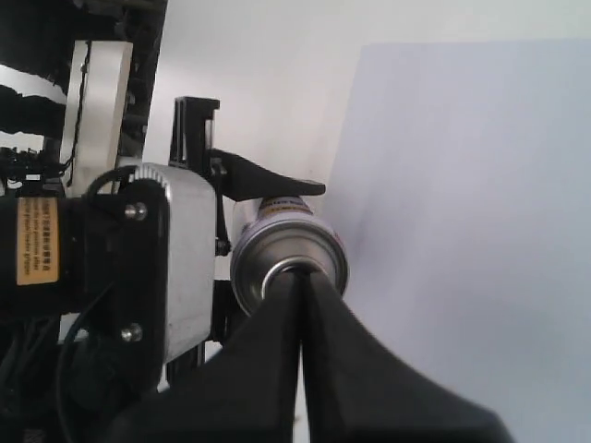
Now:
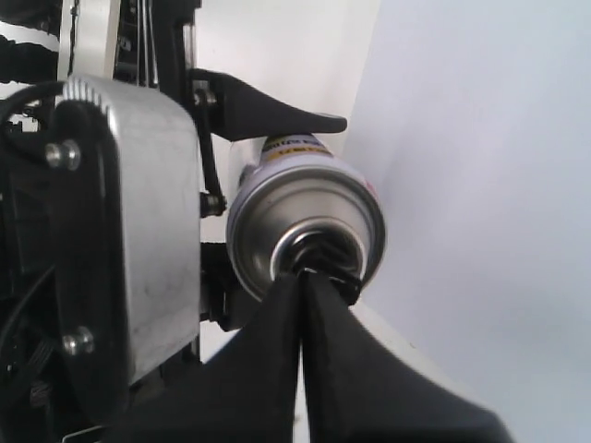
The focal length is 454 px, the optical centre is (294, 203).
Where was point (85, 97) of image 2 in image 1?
[151, 177]
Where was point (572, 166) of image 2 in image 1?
[480, 222]
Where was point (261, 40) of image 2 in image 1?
[260, 113]
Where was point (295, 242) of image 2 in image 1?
[280, 272]
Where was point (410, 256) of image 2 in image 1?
[374, 290]
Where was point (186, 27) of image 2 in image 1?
[207, 121]
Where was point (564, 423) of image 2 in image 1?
hidden
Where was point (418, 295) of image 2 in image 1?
[381, 322]
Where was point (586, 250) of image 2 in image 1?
[491, 282]
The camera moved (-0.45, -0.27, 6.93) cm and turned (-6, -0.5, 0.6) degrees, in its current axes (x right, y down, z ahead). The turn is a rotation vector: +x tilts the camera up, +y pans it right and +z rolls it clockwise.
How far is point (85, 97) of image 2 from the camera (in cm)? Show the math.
Same point in image 1: (151, 177)
Lens distortion: small
Corrected for the turn = (151, 177) rotated by (6, 0.5, -0.6) degrees = (153, 130)
Disparity in x = 153 - 85 = 68 px
Pixels from centre = 153 - 294 = -141 px
Depth = (focal length × move right - pixels from centre × move ahead) / disparity = (454 × (-0.45) - (-141) × 6.93) / 68 = (-204.3 - (-977.13)) / 68 = 772.83 / 68 = 11.4 cm
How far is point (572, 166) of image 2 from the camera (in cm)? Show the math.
Same point in image 1: (480, 222)
Lens distortion: small
Corrected for the turn = (480, 222) rotated by (6, 0.5, -0.6) degrees = (485, 172)
Disparity in x = 485 - 572 = -87 px
Pixels from centre = 485 - 294 = 191 px
Depth = (focal length × move right - pixels from centre × move ahead) / disparity = (454 × (-0.45) - 191 × 6.93) / (-87) = (-204.3 - 1323.63) / (-87) = -1527.93 / (-87) = 17.6 cm
